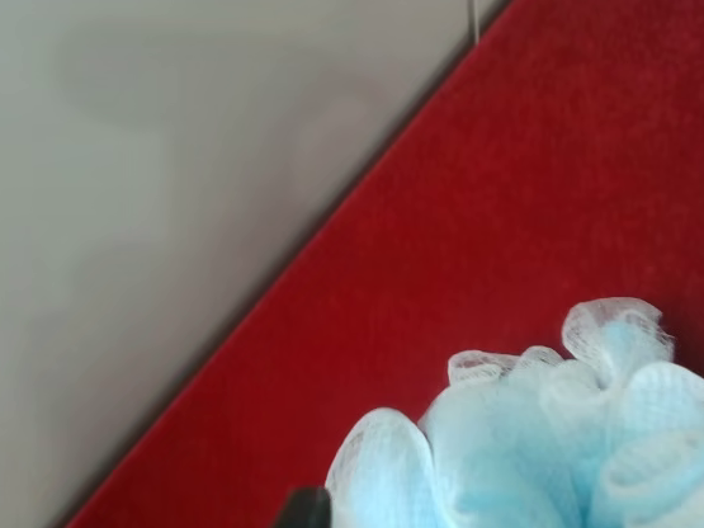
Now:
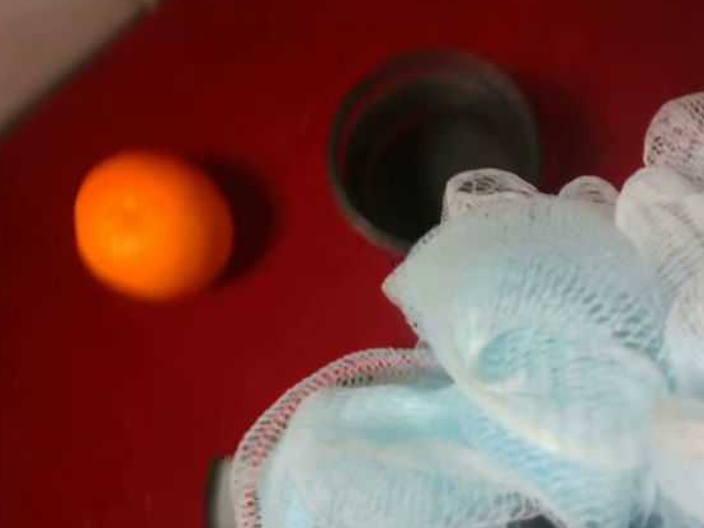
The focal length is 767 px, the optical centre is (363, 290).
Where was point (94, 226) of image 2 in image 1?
out of view
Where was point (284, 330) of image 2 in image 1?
out of view
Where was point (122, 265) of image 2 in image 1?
out of view
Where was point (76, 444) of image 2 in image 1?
out of view
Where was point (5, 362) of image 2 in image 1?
out of view
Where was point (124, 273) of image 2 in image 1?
out of view
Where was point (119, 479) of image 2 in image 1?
out of view
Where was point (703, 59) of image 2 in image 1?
out of view
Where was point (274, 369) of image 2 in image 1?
out of view
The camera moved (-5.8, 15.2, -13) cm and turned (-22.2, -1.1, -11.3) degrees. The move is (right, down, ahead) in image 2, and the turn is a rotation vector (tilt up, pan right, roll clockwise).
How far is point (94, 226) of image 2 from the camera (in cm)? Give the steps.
In image 1: out of view, so can't triangulate
Depth: about 36.0 cm
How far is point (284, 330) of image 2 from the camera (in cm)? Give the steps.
In image 1: out of view, so can't triangulate
Depth: about 41.1 cm
